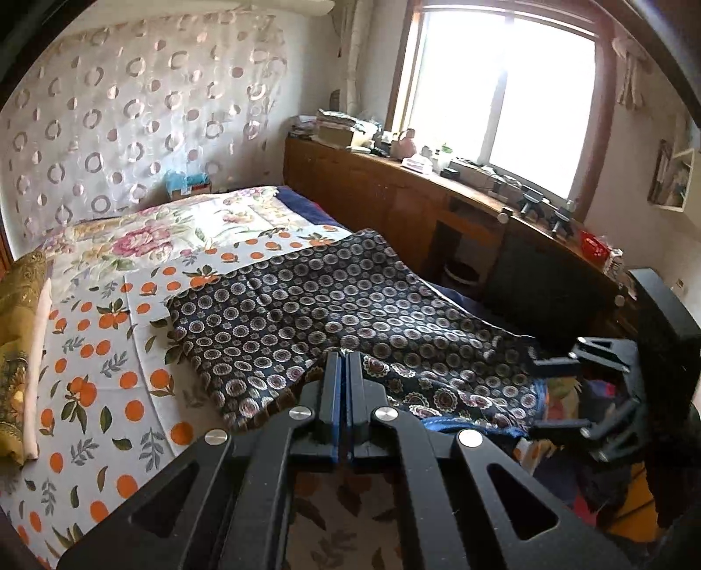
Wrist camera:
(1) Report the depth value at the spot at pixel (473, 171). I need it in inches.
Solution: 54.8 in
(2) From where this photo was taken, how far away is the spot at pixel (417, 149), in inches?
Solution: 61.3 in
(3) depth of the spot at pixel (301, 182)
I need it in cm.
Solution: 201.9 cm
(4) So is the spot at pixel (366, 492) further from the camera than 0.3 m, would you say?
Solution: no
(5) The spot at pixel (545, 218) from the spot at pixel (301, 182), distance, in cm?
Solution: 175.2 cm
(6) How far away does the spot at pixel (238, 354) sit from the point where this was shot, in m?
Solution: 0.221 m
